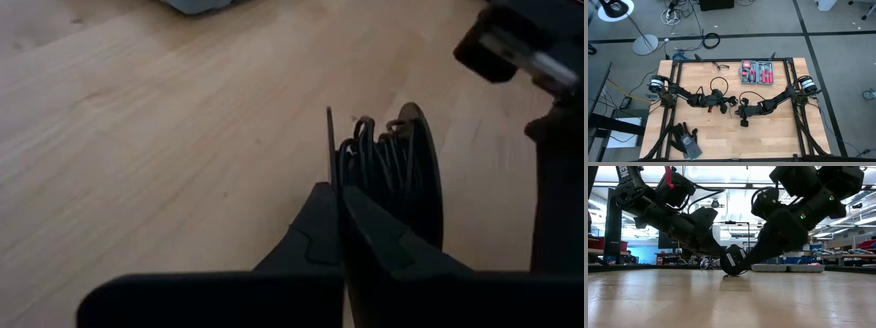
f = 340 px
Does the end effector need a leftward or rightward shift to align with the puck @ (x=403, y=186)? right
Robot self-check: advance 1.2 inches in gripper direction; still short of the puck @ (x=403, y=186)? Write 1 for yes and 0 for no. 0
